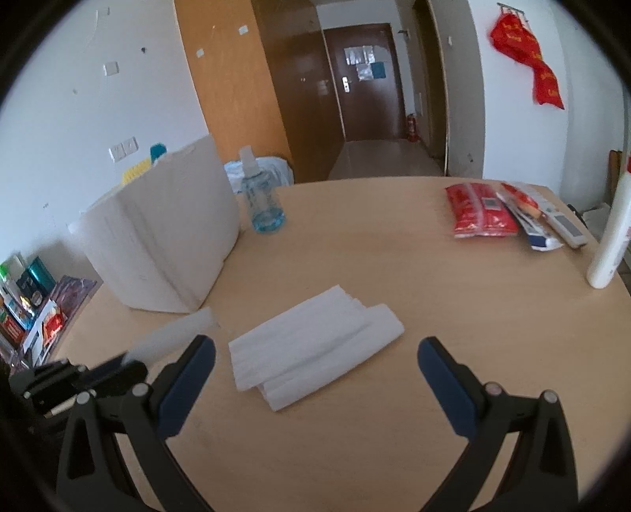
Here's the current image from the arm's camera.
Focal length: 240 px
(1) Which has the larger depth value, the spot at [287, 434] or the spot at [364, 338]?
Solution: The spot at [364, 338] is further away.
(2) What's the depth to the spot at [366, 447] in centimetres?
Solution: Roughly 12.1 centimeters from the viewpoint.
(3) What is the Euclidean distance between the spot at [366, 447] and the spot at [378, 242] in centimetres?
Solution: Looks like 21.5 centimeters.
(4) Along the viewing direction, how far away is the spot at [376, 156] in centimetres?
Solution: Close to 269.1 centimeters.
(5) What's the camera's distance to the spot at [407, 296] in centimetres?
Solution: The depth is 20.7 centimeters.
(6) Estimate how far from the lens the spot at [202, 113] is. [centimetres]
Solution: It's 132.9 centimeters away.
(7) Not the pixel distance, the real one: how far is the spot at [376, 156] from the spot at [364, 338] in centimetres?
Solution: It comes to 297.9 centimeters.
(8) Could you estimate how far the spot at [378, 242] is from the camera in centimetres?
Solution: About 27.4 centimeters.
